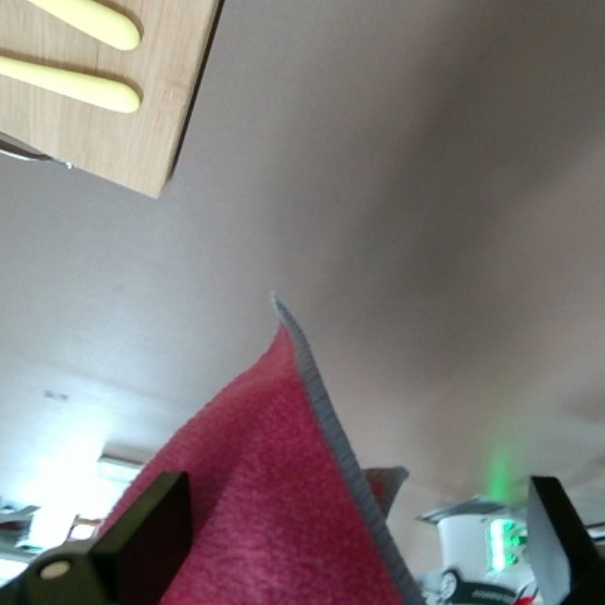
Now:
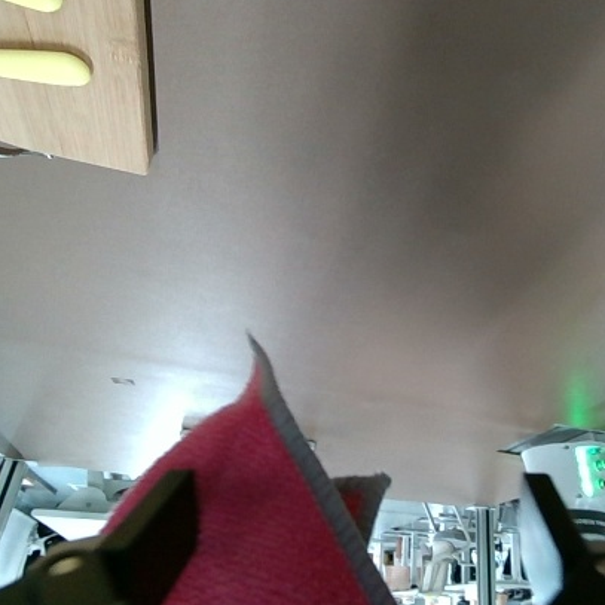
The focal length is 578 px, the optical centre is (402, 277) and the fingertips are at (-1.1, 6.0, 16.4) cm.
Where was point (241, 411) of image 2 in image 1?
[271, 376]
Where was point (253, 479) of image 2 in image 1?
[281, 449]
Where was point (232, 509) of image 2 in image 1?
[258, 479]
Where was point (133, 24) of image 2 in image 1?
[191, 72]
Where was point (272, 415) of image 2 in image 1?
[306, 387]
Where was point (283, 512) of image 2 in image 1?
[311, 487]
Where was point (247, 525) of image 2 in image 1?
[274, 497]
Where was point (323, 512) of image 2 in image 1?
[351, 491]
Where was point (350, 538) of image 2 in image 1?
[374, 518]
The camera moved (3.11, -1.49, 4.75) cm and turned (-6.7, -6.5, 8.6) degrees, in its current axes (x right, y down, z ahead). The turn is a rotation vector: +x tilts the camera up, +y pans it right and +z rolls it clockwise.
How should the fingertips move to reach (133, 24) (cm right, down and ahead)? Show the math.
Same point in image 1: (191, 72)
Lens distortion: small
With the camera's turn undone = (191, 72) rotated by (6.7, 6.5, -8.6) degrees = (222, 32)
Shift in x = 222 - 133 = 89 px
Pixels from centre = 222 - 402 = -180 px
Depth = (focal length * move right - pixels from centre * move ahead) / shift = (578 * 3.11 - (-180) * 4.75) / 89 = (1797.58 - (-855)) / 89 = 2652.58 / 89 = 29.8 cm
Right of the camera ~ -14.1 cm
Down from the camera ~ -13.3 cm
From the fingertips = (right, down, depth) - fingertips = (-14.1, -13.3, 29.8) - (-1.1, 6.0, 16.4) = (-13.0, -19.3, 13.4) cm
Between the fingers? no
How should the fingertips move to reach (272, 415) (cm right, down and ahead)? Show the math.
Same point in image 1: (306, 387)
Lens distortion: small
With the camera's turn undone = (306, 387) rotated by (6.7, 6.5, -8.6) degrees = (385, 325)
Shift in x = 385 - 272 = 113 px
Pixels from centre = 385 - 402 = -17 px
Depth = (focal length * move right - pixels from centre * move ahead) / shift = (578 * 3.11 - (-17) * 4.75) / 113 = (1797.58 - (-80.75)) / 113 = 1878.33 / 113 = 16.6 cm
Right of the camera = (x - centre x) * depth / focal length = (272 - 402) * 16.6 / 578 = -3.7 cm
Down from the camera = (y - centre y) * depth / focal length = (415 - 277) * 16.6 / 578 = 4.0 cm
From the fingertips = (right, down, depth) - fingertips = (-3.7, 4.0, 16.6) - (-1.1, 6.0, 16.4) = (-2.6, -2.0, 0.2) cm
Between the fingers? no
